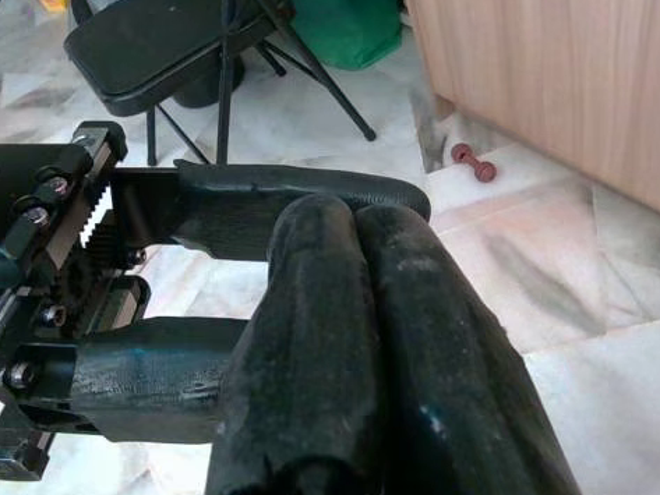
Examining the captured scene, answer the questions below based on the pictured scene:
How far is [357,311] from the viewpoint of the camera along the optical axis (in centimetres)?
6.3

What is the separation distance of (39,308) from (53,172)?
0.04m

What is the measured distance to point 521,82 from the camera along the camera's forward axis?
893 millimetres

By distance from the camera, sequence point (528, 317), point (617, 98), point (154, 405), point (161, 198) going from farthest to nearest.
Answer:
point (528, 317), point (617, 98), point (161, 198), point (154, 405)

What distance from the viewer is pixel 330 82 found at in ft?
3.65

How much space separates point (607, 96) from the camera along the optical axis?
761 mm

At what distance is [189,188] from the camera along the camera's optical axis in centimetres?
14.6

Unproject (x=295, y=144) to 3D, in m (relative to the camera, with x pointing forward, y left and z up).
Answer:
(1.330, 0.085, 0.247)

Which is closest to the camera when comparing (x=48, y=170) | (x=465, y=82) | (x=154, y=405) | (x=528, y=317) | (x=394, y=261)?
(x=394, y=261)

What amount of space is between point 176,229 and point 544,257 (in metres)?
0.90

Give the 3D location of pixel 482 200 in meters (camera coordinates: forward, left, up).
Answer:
(1.062, -0.289, 0.091)

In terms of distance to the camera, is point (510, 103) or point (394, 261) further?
point (510, 103)

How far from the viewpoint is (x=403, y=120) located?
125.7cm

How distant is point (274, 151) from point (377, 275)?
129.8cm

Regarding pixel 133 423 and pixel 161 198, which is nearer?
pixel 133 423

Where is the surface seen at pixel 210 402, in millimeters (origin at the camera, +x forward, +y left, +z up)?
(95, 20, -26)

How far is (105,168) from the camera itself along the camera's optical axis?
5.52 inches

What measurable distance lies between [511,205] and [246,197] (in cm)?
96.2

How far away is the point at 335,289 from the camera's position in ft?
0.21

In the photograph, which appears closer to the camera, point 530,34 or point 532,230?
point 530,34

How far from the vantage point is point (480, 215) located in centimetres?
104.4

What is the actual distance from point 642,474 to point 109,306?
0.81m

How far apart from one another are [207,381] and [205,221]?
0.210 ft
